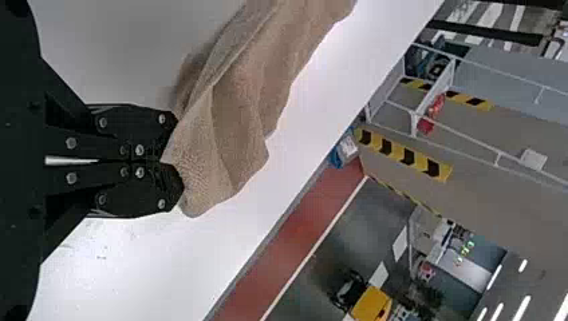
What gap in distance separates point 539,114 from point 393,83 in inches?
39.78

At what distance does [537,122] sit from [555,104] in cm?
13.8

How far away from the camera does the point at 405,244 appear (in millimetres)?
7175

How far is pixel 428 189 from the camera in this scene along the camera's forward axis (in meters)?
2.355

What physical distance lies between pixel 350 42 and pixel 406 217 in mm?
5997

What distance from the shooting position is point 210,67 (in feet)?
0.943

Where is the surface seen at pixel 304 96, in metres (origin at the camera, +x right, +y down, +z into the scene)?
(0.026, -0.099, 0.461)

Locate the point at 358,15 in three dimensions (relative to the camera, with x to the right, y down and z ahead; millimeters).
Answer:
(114, -234, 470)

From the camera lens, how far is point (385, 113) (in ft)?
7.885

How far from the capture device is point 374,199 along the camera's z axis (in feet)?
12.451

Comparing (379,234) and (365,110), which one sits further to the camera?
(379,234)

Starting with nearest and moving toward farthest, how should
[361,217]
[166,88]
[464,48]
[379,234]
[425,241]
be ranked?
[166,88] → [464,48] → [361,217] → [379,234] → [425,241]

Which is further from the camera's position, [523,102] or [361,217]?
[361,217]

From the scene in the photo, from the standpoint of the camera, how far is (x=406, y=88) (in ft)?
8.000

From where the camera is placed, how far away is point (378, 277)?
21.481 ft

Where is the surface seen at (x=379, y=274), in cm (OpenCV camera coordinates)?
(204.8, 259.5, 648.5)

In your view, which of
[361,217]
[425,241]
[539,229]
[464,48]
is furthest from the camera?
[425,241]

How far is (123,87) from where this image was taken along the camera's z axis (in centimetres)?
26.4

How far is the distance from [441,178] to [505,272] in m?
10.981

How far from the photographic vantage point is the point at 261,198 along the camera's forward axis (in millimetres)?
500

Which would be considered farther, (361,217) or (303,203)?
(361,217)

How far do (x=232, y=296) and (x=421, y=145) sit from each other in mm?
1831

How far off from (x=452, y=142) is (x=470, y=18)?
6.991 ft
